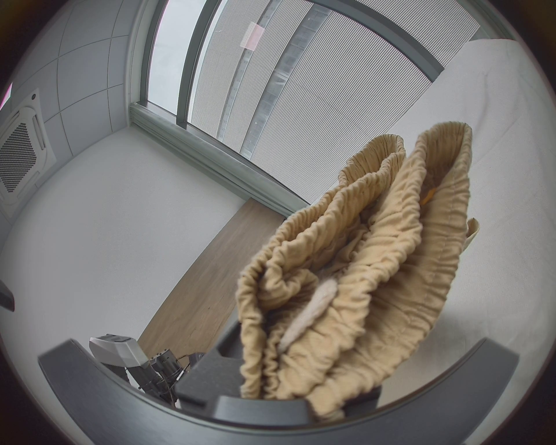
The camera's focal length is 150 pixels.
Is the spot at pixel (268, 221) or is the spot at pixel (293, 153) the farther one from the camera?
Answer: the spot at pixel (268, 221)
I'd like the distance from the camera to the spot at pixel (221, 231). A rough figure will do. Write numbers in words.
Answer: four feet
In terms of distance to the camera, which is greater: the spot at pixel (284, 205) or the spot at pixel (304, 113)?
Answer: the spot at pixel (284, 205)
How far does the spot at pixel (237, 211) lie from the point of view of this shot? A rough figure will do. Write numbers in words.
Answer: four feet
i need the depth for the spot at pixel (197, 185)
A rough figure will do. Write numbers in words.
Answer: four feet
